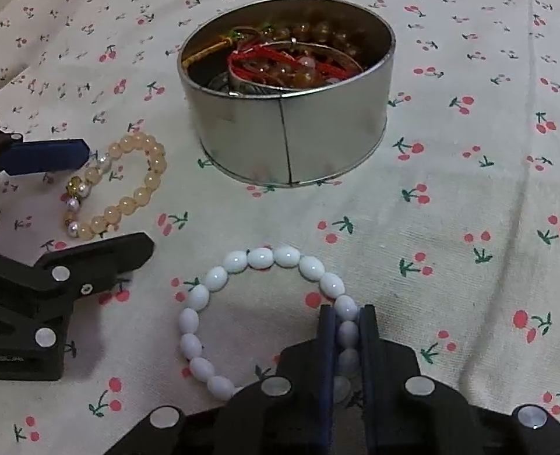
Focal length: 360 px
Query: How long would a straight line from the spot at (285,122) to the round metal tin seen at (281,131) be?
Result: About 0.5 cm.
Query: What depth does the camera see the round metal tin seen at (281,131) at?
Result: About 13.3 cm.
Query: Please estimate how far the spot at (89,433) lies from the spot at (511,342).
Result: About 15.6 cm.
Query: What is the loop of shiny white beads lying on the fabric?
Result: A white beaded bracelet
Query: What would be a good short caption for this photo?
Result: A robotic gripper among beaded bracelets and a metal tin on a printed cloth.
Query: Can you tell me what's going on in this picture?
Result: Black gripper fingers reach over a pale cloth with small red and green prints, where two beaded bracelets lie near an open metal tin holding more beads and red cords.
